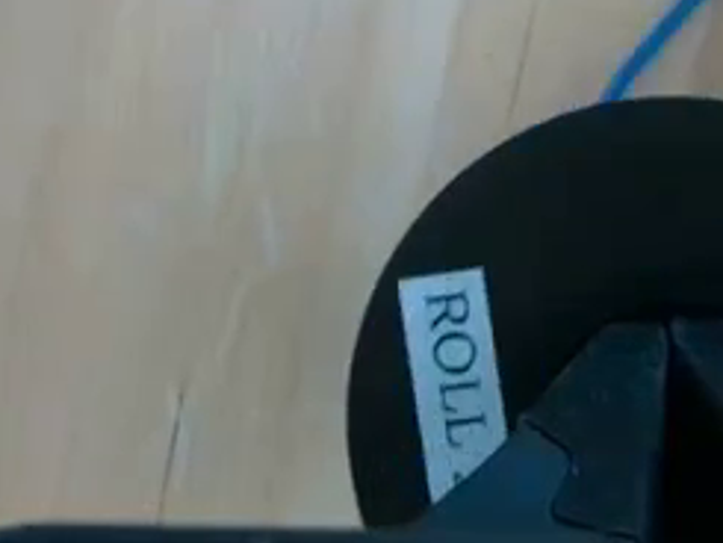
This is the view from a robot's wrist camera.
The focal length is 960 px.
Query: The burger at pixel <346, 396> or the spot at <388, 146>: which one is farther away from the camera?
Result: I don't see any burger in this image.
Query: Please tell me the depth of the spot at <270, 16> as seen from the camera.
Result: Around 140 millimeters.
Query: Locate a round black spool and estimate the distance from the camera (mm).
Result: <674, 213>, 103 millimeters
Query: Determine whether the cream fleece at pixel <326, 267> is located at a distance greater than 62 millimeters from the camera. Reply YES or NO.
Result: There isn't a cream fleece in this view.
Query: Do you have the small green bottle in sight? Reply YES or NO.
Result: NO
